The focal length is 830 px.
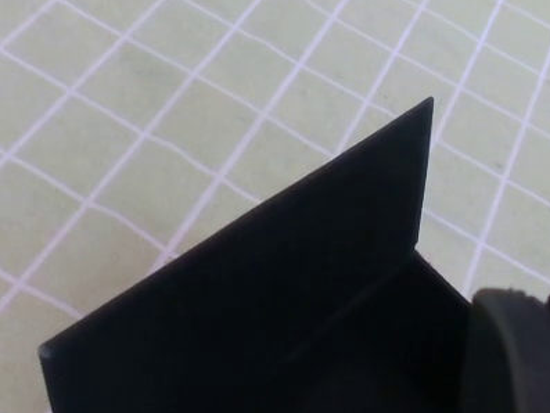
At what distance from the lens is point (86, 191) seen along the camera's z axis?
0.343 metres

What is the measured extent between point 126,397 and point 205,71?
209mm

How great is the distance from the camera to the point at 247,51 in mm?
424

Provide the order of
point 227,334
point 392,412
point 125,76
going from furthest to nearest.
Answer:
point 125,76
point 392,412
point 227,334

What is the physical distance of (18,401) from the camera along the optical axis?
0.285 meters

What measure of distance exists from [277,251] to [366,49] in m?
0.218

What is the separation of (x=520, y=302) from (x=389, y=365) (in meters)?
0.203

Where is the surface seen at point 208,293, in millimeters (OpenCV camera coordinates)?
(-20, 26, 247)

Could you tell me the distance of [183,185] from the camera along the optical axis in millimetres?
361

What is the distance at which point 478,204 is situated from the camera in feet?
1.349

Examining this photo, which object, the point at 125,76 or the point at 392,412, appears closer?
the point at 392,412

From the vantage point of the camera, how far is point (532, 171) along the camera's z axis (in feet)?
1.428

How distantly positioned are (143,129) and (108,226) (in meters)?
0.057

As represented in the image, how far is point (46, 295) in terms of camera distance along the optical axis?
310 millimetres

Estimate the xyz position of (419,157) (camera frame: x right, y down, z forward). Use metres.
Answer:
(0.051, -0.018, 0.301)

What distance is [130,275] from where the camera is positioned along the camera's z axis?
1.072 feet

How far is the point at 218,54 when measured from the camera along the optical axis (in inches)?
16.43

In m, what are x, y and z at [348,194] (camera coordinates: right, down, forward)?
(0.024, -0.004, 0.279)

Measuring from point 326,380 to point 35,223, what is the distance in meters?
0.128

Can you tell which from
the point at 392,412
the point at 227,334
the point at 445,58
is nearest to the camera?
the point at 227,334

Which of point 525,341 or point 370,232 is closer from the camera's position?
point 525,341

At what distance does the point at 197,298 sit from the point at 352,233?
0.071 metres

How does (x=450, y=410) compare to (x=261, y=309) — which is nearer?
(x=261, y=309)
